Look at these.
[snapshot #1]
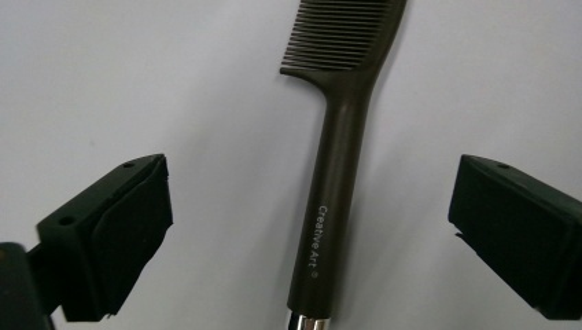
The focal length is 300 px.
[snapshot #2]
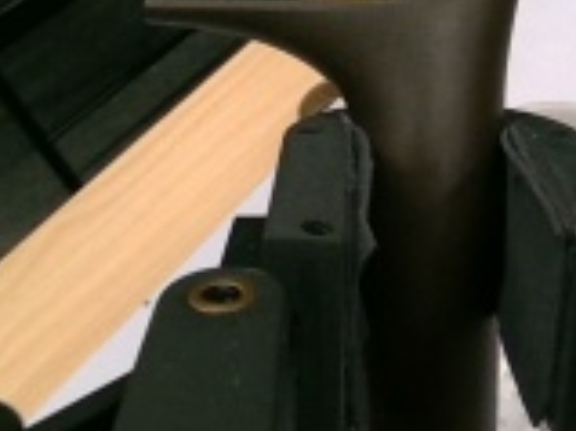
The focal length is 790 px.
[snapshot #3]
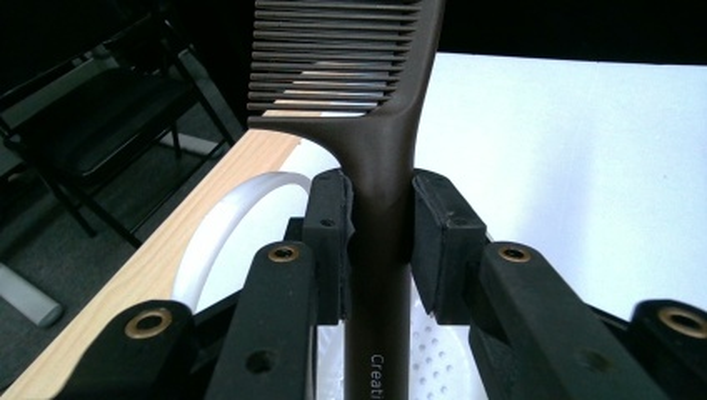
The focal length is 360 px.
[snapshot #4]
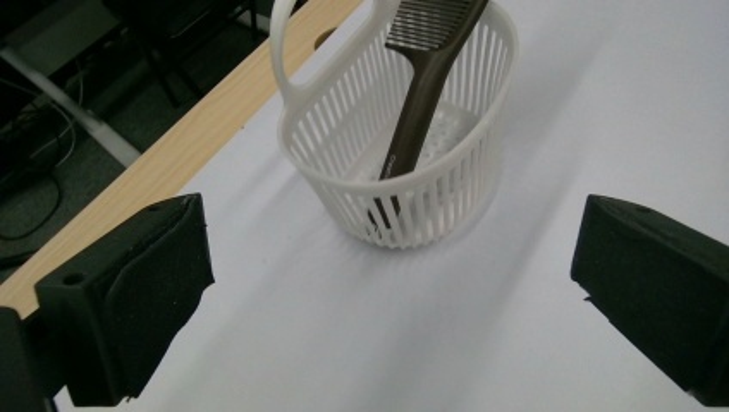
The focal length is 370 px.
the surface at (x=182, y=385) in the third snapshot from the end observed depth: 64 mm
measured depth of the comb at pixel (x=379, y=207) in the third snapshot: 99 mm
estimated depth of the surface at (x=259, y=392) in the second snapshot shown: 63 mm
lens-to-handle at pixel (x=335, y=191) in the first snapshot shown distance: 127 mm
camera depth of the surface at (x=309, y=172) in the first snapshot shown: 144 mm
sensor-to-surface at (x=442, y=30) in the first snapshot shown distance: 143 mm
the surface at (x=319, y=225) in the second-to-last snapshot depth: 79 mm
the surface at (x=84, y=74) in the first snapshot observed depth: 169 mm
